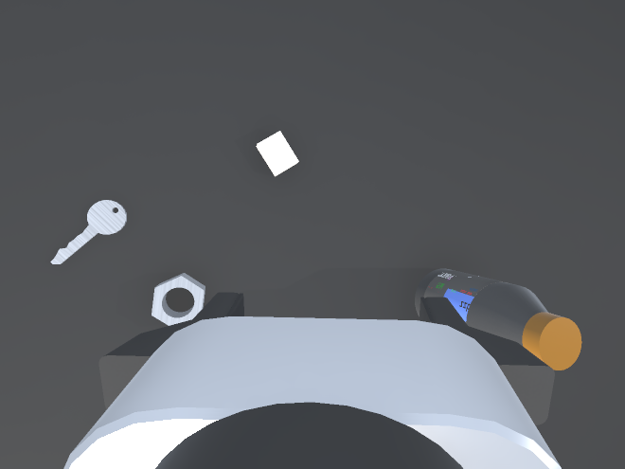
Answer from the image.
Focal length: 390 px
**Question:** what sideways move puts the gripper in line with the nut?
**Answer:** 0.120 m to the left.

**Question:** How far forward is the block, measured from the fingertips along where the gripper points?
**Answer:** 0.151 m.

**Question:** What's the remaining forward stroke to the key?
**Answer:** 0.112 m.

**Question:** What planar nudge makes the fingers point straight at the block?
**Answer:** 0.047 m to the left; 0.049 m up.

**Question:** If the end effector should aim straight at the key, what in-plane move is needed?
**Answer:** 0.165 m to the left; 0.005 m up.

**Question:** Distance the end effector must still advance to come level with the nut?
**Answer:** 0.099 m.

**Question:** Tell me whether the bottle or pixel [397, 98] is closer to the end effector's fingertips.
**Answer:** The bottle.

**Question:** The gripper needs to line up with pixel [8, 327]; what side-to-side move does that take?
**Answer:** 0.216 m to the left.

